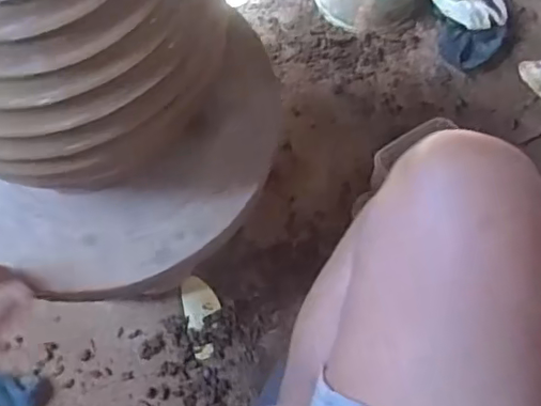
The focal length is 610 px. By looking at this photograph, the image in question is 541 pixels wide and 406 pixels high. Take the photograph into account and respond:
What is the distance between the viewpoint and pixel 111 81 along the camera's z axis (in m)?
0.430

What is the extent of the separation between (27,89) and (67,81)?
2.9 centimetres

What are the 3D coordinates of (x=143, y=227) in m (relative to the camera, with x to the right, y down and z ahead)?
(-0.124, 0.023, 0.592)

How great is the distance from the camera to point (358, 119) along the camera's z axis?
3.114 feet

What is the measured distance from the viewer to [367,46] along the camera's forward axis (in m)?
0.994

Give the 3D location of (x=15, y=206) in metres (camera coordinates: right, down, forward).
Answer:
(-0.256, 0.004, 0.597)

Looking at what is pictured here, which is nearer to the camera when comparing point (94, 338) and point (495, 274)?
point (495, 274)

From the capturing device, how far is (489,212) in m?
0.459

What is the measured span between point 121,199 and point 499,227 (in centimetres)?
34.3

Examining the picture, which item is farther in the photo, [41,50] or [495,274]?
[495,274]

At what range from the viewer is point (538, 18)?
3.409 feet

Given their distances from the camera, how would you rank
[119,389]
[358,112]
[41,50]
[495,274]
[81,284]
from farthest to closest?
[358,112] → [119,389] → [81,284] → [495,274] → [41,50]

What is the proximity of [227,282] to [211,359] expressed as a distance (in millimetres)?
106

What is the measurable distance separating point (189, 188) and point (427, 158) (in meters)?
0.245

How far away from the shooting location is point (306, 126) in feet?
3.056

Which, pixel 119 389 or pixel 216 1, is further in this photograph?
pixel 119 389

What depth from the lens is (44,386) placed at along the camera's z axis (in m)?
0.777

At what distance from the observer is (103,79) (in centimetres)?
42.6

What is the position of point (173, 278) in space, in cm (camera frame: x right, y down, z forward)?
(-13.2, 10.2, 83.1)

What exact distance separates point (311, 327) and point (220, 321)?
0.298 m

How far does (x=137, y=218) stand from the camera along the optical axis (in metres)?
0.594

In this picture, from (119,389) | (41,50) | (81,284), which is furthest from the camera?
(119,389)

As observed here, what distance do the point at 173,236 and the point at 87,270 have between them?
0.089m
